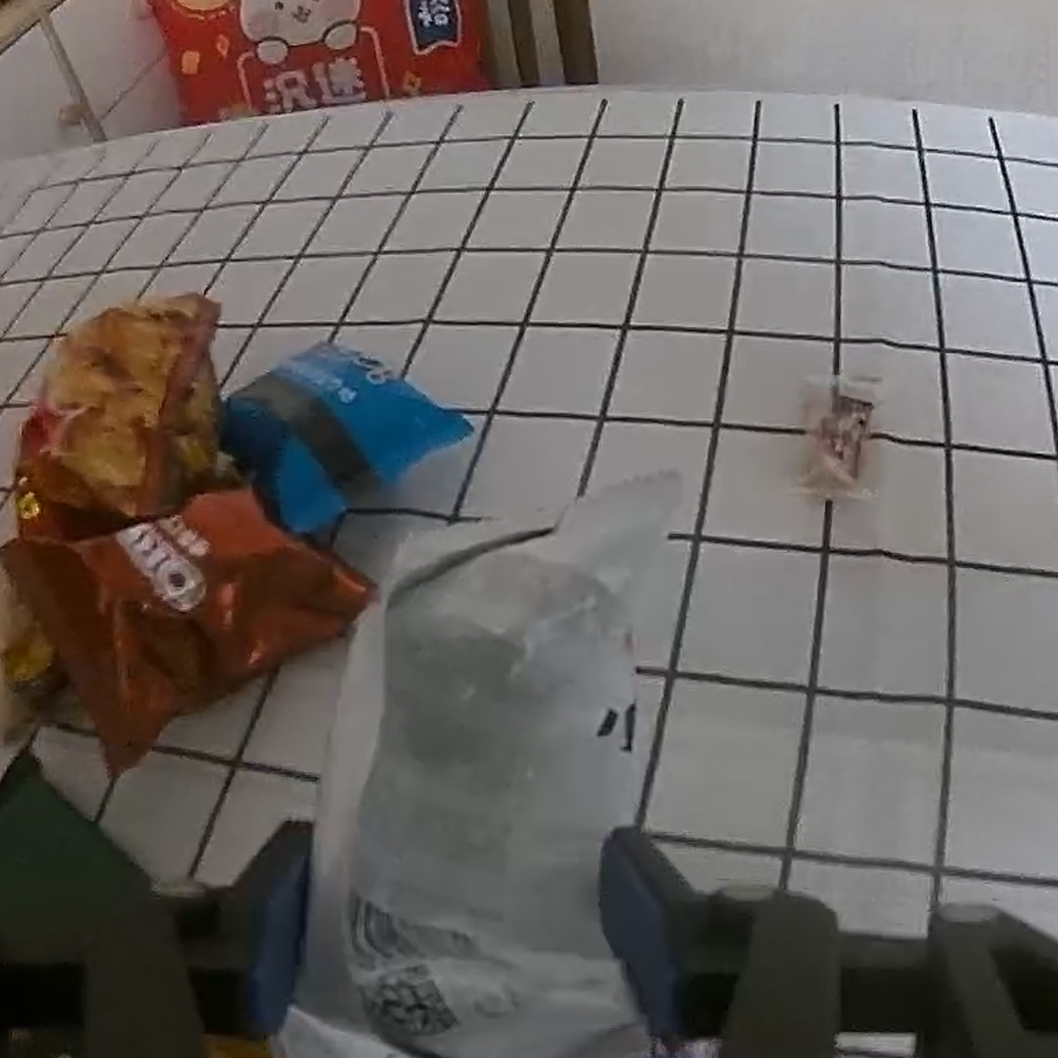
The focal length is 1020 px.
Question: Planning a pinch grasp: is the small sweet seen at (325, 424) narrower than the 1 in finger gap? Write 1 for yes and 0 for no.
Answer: 0

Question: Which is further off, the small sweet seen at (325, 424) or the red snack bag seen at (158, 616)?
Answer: small sweet

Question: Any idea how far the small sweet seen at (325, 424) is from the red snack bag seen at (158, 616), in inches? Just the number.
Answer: 3.3

